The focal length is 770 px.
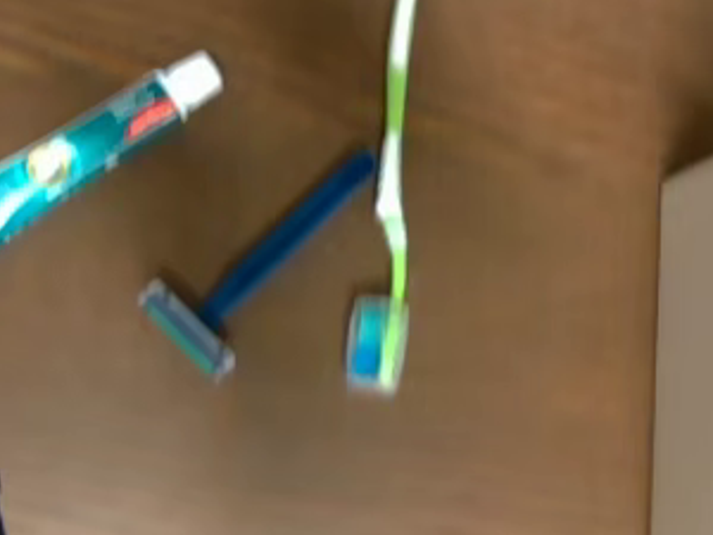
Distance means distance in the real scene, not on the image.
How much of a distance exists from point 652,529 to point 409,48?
24.4 cm

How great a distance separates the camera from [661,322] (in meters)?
0.358

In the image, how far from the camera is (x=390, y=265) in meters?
0.344

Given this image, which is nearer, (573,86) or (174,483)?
(174,483)

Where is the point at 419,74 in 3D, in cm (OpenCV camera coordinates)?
(3.0, -9.2, 36.3)

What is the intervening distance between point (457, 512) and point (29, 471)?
17.4cm

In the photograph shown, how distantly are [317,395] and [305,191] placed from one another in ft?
0.292

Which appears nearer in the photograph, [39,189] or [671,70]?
[39,189]

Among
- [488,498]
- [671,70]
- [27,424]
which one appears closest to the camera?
[27,424]

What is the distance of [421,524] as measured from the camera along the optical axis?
32.7cm

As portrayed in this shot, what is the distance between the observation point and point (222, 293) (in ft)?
1.064

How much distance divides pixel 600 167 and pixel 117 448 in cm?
25.2

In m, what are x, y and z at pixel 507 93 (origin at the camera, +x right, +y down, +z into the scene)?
(0.073, -0.084, 0.370)

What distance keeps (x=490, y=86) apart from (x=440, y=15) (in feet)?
0.140

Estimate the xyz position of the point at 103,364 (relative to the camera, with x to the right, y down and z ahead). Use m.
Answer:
(-0.102, 0.039, 0.314)

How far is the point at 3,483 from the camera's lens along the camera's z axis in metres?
0.300

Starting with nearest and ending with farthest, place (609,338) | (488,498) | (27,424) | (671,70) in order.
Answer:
(27,424)
(488,498)
(609,338)
(671,70)

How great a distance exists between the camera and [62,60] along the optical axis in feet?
1.093

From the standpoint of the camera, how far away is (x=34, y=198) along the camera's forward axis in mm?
306

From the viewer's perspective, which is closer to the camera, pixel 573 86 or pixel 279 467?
pixel 279 467

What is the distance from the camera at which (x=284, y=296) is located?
33.3 cm

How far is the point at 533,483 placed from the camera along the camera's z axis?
1.111 ft

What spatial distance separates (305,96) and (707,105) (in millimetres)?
206
